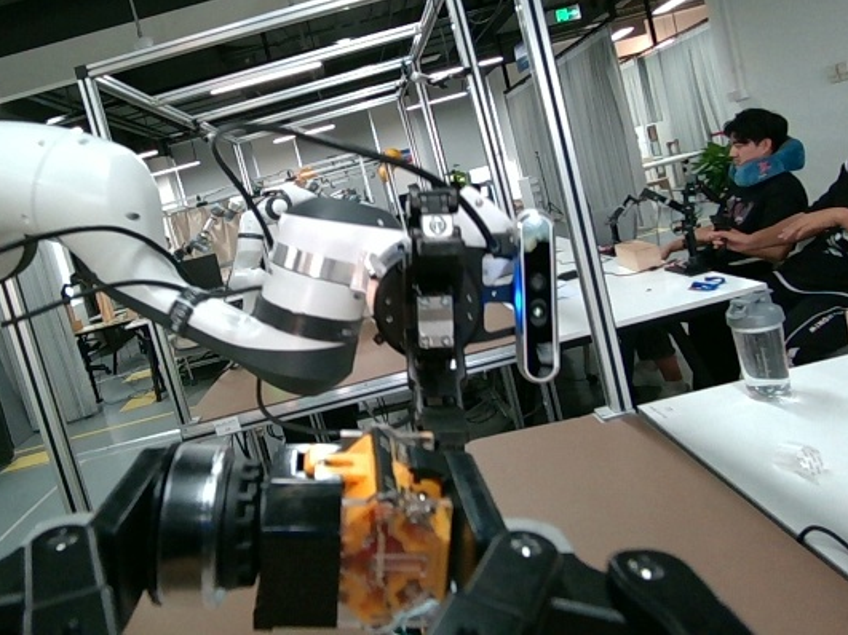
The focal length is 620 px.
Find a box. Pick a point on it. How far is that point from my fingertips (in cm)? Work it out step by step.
Where the fingertips would meet: pixel (312, 479), depth ≈ 16.4 cm
Box: pixel (639, 256), depth ≈ 255.1 cm
Ahead = object depth - fingertip depth = 255.1 - 16.4 = 238.7 cm
Right of the fingertips ≈ 119.5 cm
Down from the fingertips ≈ -5.4 cm
Total distance = sqrt(ahead^2 + right^2 + down^2) = sqrt(238.7^2 + 119.5^2 + (-5.4)^2) = 267.0 cm
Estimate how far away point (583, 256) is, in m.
1.233
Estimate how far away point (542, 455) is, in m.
1.177
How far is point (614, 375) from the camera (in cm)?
125.0
